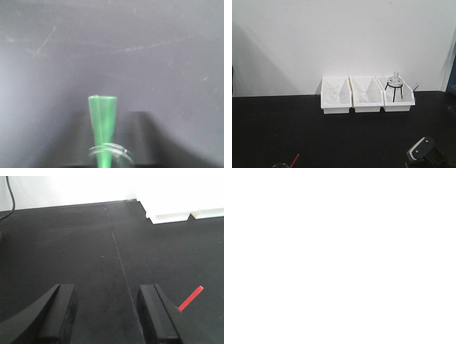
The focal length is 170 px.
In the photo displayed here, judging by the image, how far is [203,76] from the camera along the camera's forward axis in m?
0.207

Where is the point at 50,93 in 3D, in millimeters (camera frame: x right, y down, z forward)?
(-59, 15, 167)

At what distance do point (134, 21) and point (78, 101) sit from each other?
0.124 metres

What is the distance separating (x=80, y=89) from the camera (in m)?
0.173

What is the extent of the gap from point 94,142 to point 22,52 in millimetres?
131

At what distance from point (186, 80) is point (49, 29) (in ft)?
0.541

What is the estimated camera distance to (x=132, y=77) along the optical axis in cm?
18.8

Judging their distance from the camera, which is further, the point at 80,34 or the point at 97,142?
the point at 80,34

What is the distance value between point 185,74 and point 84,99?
0.393 ft

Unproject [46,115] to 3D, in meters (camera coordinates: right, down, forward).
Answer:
(-0.061, 0.034, 0.161)

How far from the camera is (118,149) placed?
5.83 inches

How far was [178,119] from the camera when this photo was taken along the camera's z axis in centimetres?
18.2

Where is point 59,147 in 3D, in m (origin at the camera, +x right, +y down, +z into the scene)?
(-0.023, 0.031, 0.077)

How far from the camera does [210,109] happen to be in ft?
0.629

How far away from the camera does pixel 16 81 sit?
16.7 centimetres

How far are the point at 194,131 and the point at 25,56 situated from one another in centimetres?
19.0

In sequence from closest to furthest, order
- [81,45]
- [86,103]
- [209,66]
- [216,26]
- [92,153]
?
[92,153]
[86,103]
[81,45]
[209,66]
[216,26]

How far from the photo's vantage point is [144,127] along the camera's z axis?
0.308 ft

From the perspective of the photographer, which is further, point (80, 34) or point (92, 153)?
point (80, 34)

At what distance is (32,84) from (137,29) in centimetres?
13.6

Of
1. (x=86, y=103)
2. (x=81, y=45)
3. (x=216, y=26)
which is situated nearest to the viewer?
(x=86, y=103)

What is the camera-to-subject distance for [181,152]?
0.066m
